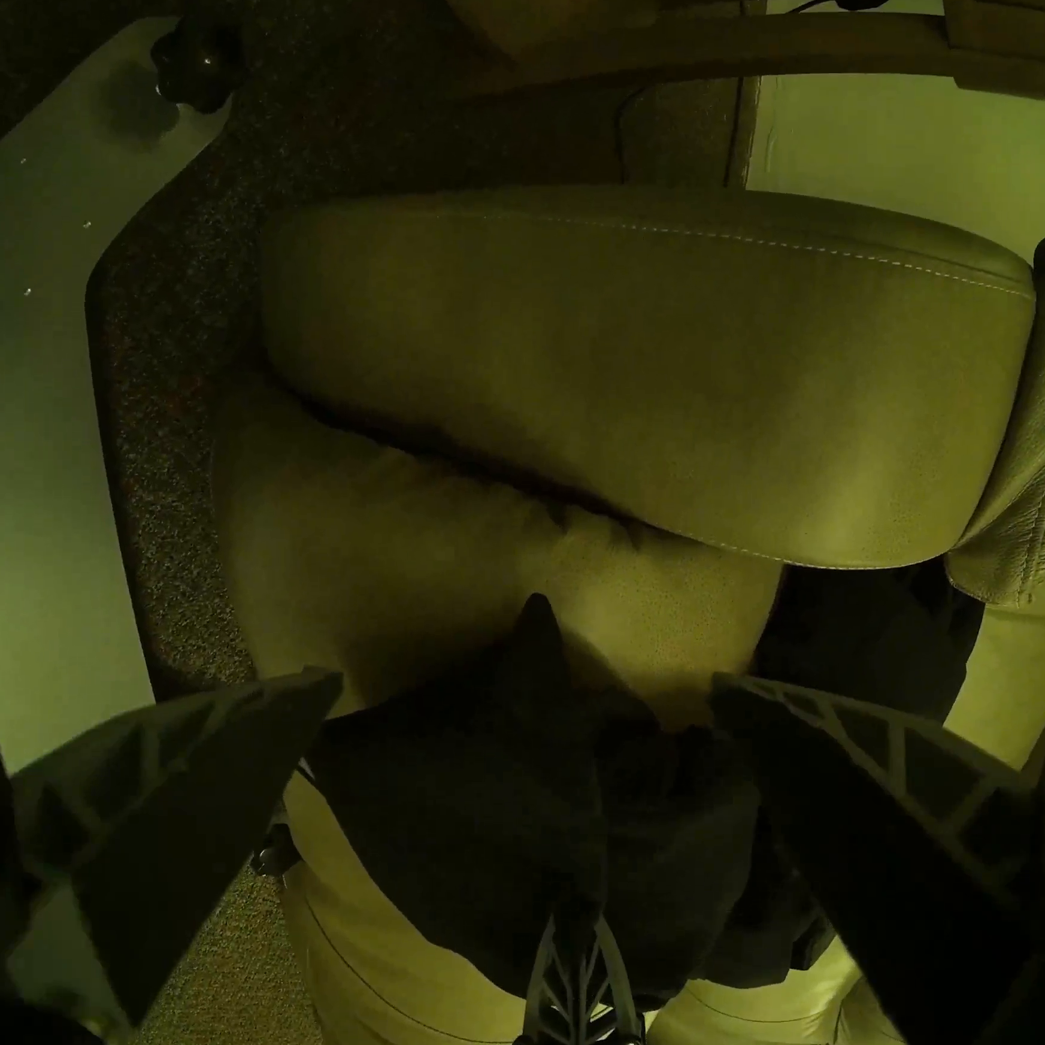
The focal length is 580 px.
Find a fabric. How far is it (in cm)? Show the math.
Location: (534, 331)
Opposite edges: (597, 499), (668, 190)
Size in the image = √((668 - 597)² + (499 - 190)²) = 317 px
Actual size ≈ 13.0 cm
Depth = focal length × actual size / size in the image = 580 × 13.0 / 317 = 23.8 cm
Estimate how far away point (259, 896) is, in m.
0.752
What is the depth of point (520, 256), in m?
0.254
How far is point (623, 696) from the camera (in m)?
0.261
